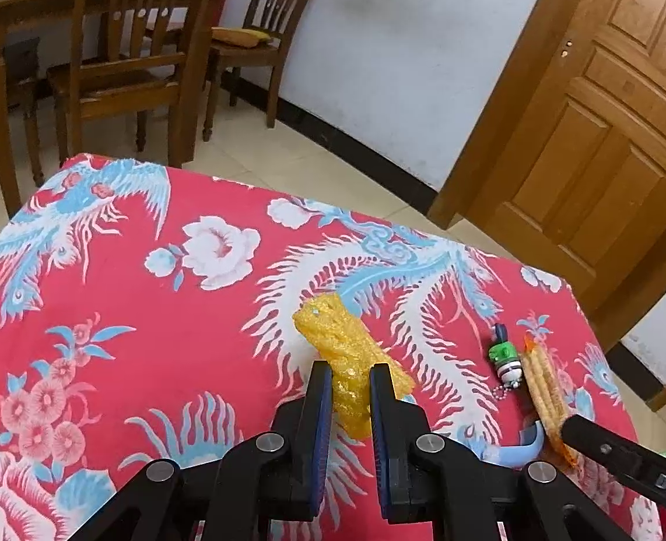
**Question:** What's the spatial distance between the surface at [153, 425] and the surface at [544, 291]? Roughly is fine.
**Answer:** 0.38 meters

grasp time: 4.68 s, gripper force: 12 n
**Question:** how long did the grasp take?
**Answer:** 4.68 s

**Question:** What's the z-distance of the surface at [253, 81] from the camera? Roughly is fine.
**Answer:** 1.77 meters

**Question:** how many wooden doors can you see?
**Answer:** just one

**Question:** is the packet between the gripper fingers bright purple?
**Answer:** no, the packet between the fingers is golden yellow.

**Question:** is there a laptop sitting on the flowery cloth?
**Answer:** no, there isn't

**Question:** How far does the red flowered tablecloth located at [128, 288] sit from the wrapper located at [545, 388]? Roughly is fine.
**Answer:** 0.28 meters

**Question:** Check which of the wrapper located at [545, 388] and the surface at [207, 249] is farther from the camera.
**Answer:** the surface at [207, 249]

